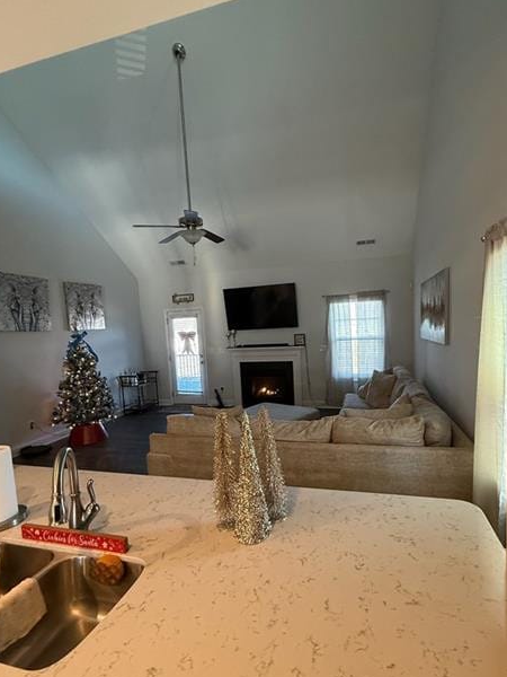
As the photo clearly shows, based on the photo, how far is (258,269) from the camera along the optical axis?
21.2 feet

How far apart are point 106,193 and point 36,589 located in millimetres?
5451

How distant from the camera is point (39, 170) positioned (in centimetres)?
525

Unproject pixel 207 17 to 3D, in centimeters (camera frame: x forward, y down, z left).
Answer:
(339, -280, 38)

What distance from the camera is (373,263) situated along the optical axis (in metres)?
5.88

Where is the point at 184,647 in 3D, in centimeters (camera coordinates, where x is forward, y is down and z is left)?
(74, 65, 14)

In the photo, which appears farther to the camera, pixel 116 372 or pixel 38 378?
pixel 116 372

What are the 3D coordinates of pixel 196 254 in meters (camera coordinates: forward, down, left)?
(6.47, -1.43, 0.96)

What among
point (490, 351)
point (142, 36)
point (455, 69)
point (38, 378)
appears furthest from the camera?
point (38, 378)

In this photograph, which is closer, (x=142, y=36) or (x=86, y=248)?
(x=142, y=36)

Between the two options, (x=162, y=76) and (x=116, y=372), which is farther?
(x=116, y=372)

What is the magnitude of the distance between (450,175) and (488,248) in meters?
1.59

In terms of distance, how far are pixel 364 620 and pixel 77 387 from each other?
188 inches

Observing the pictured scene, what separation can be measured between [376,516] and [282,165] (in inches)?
173

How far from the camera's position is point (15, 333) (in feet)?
15.8

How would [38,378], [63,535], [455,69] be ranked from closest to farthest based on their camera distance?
[63,535] < [455,69] < [38,378]

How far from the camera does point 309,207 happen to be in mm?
5186

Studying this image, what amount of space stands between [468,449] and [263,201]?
418 cm

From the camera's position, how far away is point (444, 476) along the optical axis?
2109 mm

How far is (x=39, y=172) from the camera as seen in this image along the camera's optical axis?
5.25m

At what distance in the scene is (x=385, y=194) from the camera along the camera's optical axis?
15.7 ft

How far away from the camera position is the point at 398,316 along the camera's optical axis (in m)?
5.78

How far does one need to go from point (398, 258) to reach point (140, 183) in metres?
3.97
